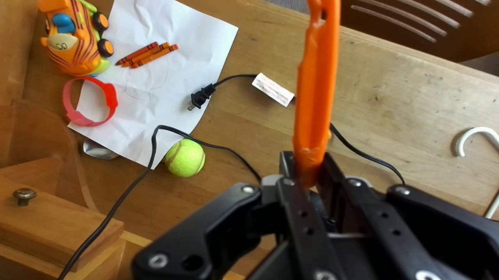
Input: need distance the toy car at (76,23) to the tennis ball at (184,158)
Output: About 26.4 cm
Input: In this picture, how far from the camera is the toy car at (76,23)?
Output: About 44.0 cm
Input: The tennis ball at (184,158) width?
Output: About 6.1 cm
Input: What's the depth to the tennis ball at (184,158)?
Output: About 44.5 cm
